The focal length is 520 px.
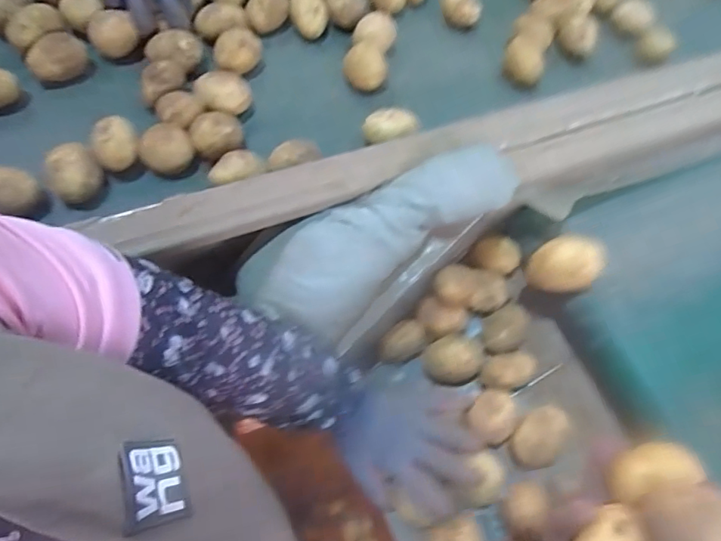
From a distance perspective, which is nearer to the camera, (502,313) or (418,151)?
(418,151)

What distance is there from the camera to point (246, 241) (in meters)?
0.55

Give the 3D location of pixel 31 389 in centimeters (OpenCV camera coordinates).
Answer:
(-13.8, 5.0, 21.7)

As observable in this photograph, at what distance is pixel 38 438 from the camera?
0.693 feet

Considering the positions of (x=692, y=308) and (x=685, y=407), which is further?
(x=692, y=308)

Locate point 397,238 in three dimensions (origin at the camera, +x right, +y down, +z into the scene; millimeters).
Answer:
(36, -31, 504)

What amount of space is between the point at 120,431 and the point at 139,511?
0.04 metres

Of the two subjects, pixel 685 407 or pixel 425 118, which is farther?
pixel 425 118

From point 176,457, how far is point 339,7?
59.7 cm

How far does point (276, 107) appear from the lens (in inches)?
24.78

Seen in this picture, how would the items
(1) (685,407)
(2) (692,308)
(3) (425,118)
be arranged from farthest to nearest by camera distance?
(3) (425,118) > (2) (692,308) > (1) (685,407)

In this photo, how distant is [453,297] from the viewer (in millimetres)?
572

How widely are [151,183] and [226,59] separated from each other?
18.4cm

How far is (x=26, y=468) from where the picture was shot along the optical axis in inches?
7.92

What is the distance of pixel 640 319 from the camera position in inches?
20.98

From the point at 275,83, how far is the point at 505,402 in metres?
0.46

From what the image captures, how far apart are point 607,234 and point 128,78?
1.937ft

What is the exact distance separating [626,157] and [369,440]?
43.1cm

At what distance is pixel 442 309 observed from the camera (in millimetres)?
586

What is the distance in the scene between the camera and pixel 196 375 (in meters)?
0.37

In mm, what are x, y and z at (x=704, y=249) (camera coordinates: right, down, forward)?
(388, -23, 583)

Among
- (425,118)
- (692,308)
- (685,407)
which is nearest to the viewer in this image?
(685,407)

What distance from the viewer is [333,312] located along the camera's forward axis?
500 mm
